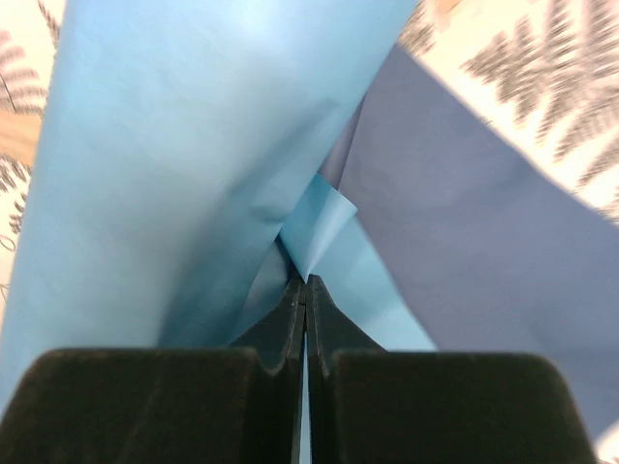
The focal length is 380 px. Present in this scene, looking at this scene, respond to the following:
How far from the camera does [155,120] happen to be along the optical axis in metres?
0.121

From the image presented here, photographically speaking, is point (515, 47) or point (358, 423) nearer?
point (358, 423)

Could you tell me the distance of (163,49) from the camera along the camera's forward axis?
116 millimetres

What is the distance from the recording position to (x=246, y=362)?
0.036 meters

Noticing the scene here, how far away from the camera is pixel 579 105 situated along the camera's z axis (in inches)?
6.89

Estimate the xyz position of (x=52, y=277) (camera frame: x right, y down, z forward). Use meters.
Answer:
(-0.089, 0.016, 0.131)

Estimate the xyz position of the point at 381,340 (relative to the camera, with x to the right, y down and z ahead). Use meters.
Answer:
(0.035, 0.052, 0.183)

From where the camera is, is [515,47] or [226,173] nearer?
[226,173]

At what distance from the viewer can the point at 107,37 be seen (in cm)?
11.3

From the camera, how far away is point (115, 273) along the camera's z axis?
0.442 ft

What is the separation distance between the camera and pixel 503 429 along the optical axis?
0.097 ft

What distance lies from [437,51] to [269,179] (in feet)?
0.314

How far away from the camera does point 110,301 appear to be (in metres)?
0.137

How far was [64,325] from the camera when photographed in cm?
13.6

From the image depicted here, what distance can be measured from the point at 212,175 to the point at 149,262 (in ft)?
0.130

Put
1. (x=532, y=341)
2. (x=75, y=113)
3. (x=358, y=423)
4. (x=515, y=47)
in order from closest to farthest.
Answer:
1. (x=358, y=423)
2. (x=75, y=113)
3. (x=515, y=47)
4. (x=532, y=341)

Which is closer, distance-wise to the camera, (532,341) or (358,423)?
(358,423)

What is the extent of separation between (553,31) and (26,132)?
23.6 cm

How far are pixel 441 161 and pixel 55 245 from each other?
15.7 centimetres

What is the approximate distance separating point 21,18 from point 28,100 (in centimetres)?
3.2

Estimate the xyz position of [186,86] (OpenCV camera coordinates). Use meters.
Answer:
(-0.039, -0.046, 0.120)

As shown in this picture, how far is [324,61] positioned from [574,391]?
0.684ft

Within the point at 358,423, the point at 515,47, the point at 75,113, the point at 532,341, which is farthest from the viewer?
the point at 532,341
